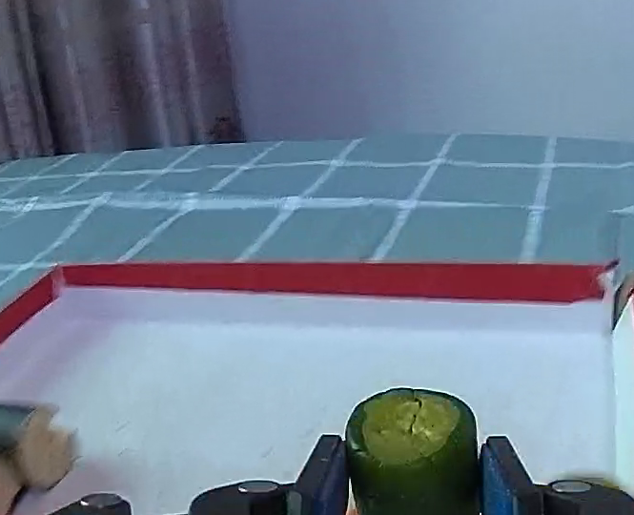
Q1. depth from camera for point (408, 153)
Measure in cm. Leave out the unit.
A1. 61.5

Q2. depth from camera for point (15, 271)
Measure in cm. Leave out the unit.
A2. 50.6

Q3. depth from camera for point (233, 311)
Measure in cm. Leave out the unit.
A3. 37.3

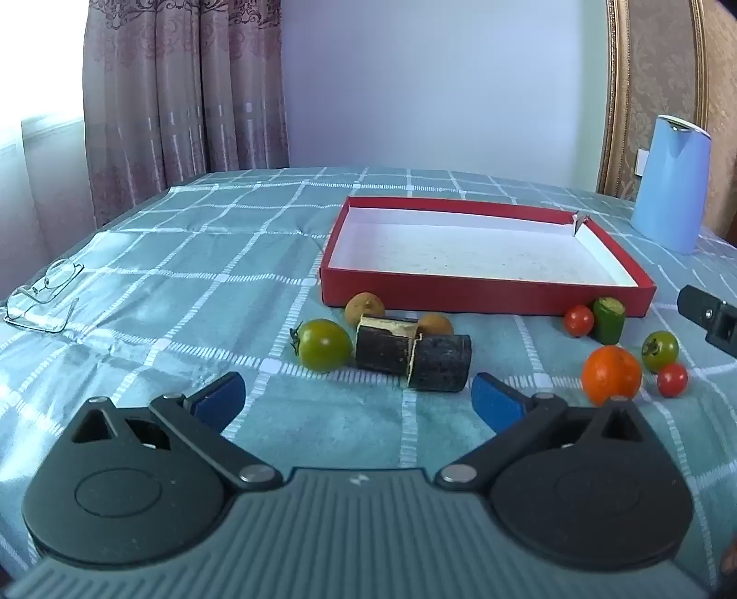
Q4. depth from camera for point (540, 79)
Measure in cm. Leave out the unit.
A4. 86.8

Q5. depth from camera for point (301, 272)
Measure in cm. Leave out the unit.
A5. 31.8

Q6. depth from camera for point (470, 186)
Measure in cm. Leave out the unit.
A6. 59.4

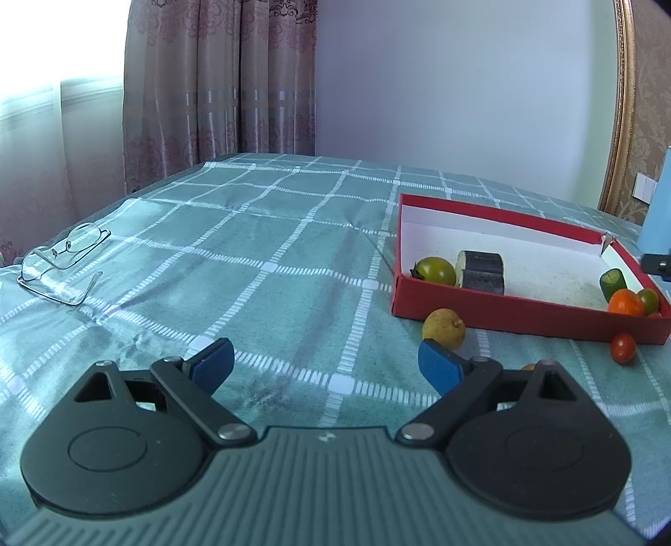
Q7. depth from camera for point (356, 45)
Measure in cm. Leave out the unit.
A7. 104.3

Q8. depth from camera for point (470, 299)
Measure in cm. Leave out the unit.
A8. 19.1

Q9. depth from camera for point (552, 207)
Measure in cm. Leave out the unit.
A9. 50.5

